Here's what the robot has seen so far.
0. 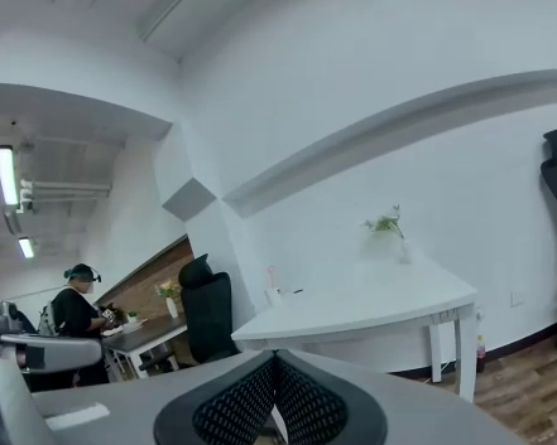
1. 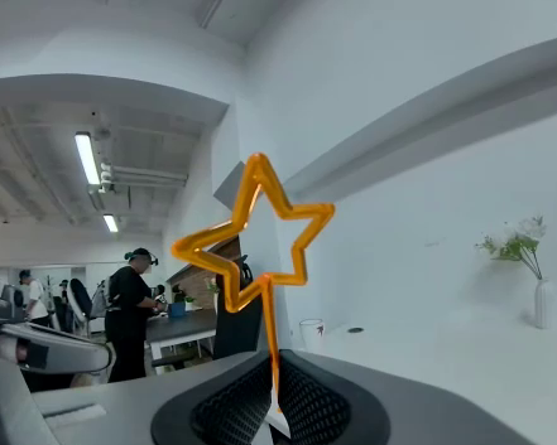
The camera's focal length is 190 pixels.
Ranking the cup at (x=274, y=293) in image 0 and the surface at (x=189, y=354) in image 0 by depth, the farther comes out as the surface at (x=189, y=354) in image 0.
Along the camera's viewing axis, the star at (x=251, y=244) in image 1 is 4 feet out.
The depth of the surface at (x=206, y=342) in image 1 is 8 feet.
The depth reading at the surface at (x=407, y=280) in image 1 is 2 feet.
